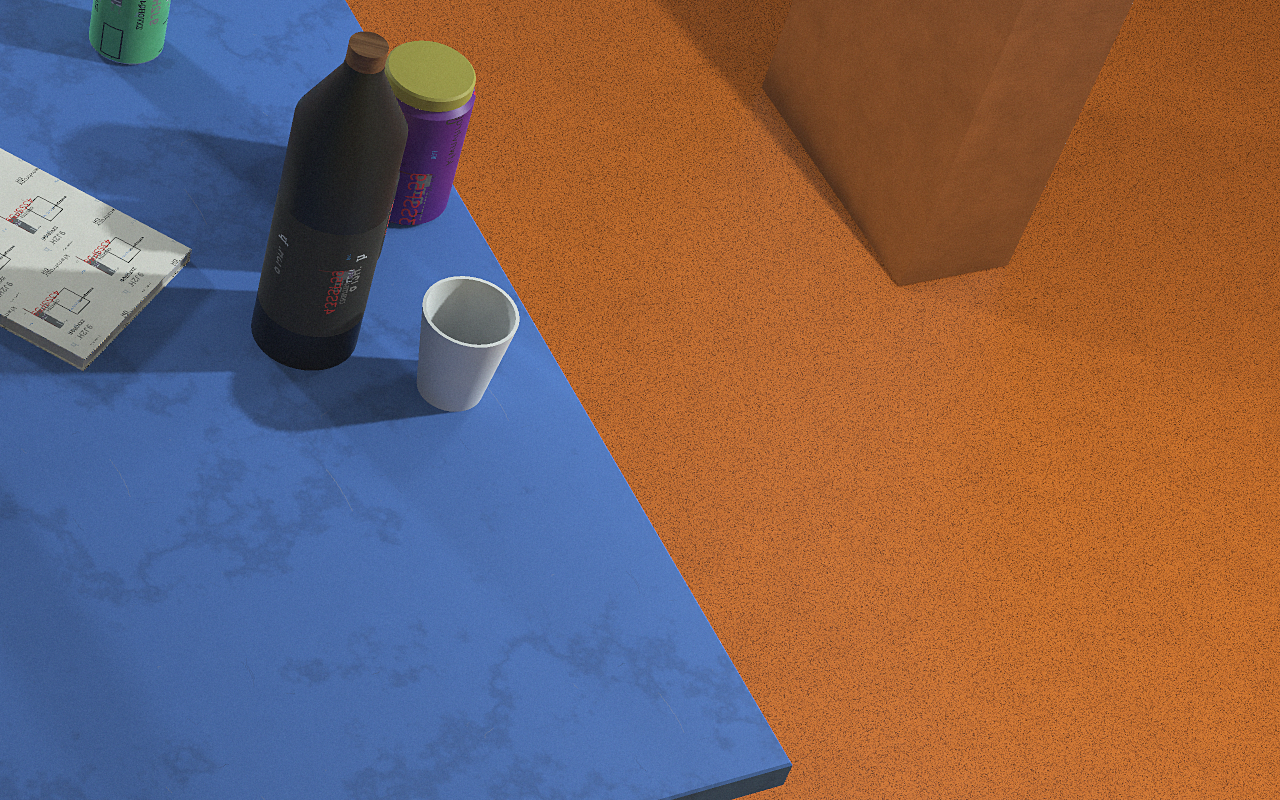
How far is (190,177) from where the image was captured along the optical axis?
2.350 metres

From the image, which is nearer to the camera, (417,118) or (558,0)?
(417,118)

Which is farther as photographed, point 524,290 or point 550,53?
point 550,53

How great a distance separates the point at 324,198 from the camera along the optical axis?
6.874ft

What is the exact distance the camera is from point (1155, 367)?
3.598 m

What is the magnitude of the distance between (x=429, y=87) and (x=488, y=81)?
139.3 cm

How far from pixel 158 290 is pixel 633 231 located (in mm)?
1343

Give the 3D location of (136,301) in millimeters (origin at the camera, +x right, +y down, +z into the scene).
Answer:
(-407, -80, 2217)

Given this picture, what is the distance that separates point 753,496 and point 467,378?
1.103m

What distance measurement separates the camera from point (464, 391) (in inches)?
87.31

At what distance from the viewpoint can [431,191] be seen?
2346mm

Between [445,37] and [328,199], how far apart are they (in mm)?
1640

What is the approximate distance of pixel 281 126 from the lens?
95.33 inches

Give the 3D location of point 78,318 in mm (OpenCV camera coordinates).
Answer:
(-448, -65, 2189)

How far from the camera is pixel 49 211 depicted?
2.262 m

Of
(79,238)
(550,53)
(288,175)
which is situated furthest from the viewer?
(550,53)

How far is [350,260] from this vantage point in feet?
7.045
